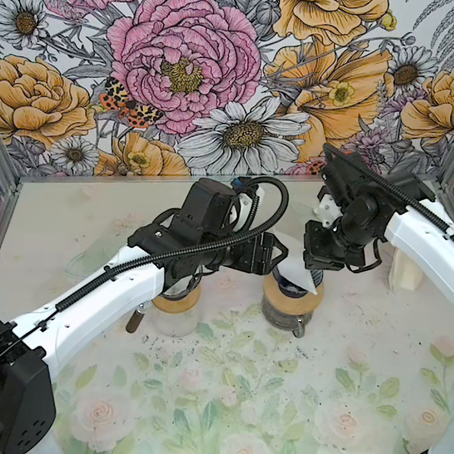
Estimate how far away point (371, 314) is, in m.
0.99
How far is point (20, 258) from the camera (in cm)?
105.1
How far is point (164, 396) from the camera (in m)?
0.87
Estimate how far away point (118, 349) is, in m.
0.94
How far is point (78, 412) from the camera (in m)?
0.85
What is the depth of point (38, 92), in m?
1.08
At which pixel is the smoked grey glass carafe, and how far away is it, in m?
(282, 320), 0.940 m
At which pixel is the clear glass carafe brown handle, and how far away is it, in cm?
(172, 324), 96.0 cm
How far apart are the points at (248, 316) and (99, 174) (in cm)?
59.9
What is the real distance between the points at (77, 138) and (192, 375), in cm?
66.2
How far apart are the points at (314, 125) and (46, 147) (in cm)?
69.3
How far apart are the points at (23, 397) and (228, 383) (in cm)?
52.1
